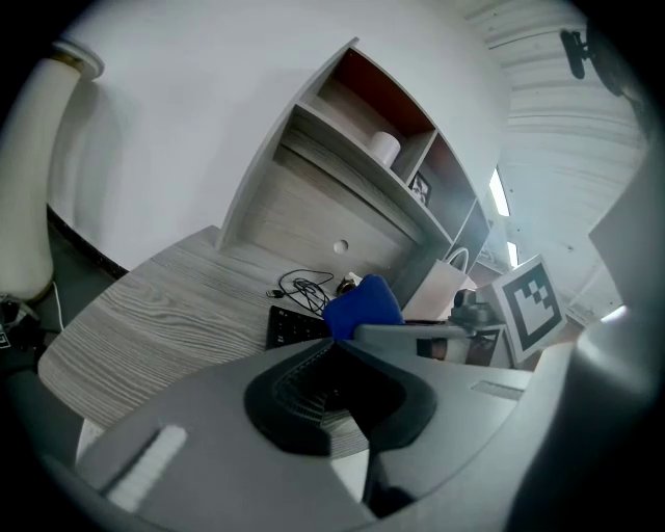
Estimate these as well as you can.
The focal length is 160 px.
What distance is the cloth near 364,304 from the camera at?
~16.8 centimetres
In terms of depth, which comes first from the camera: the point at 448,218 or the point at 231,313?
the point at 231,313
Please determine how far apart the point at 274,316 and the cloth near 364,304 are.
~11.2 centimetres
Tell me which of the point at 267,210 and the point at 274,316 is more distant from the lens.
the point at 267,210
